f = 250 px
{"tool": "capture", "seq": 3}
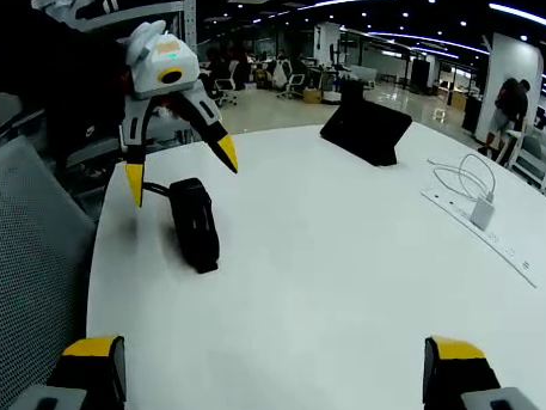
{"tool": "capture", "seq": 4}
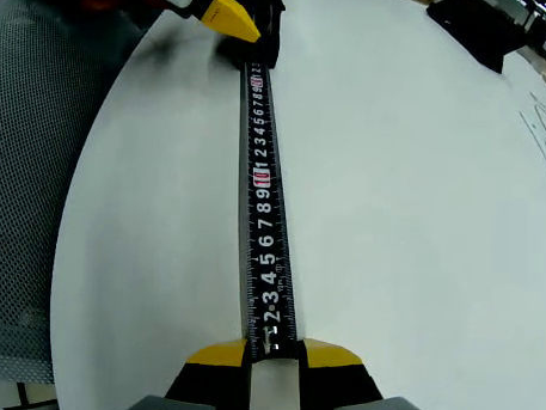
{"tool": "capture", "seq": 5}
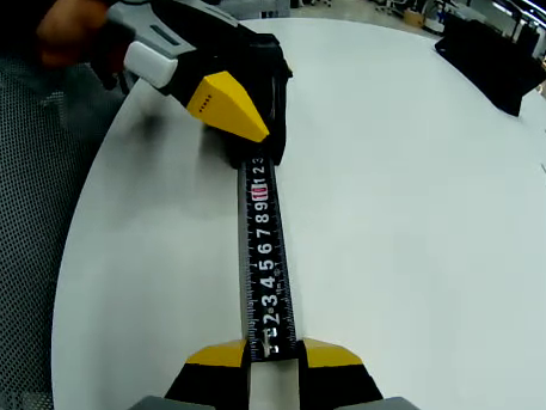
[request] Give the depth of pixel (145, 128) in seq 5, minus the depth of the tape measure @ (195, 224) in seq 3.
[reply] -42 mm
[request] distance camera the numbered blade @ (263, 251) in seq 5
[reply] Approximately 138 mm
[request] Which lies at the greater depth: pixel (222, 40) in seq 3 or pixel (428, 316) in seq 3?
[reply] Pixel (222, 40) in seq 3
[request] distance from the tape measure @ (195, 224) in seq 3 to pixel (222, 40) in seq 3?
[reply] Approximately 6439 mm
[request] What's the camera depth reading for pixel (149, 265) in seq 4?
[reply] Approximately 137 mm
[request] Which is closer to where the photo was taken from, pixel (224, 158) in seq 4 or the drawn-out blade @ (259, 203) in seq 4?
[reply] The drawn-out blade @ (259, 203) in seq 4
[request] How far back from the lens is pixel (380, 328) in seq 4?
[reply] Approximately 124 mm
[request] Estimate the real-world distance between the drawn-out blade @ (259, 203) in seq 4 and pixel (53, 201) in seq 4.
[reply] Approximately 190 mm
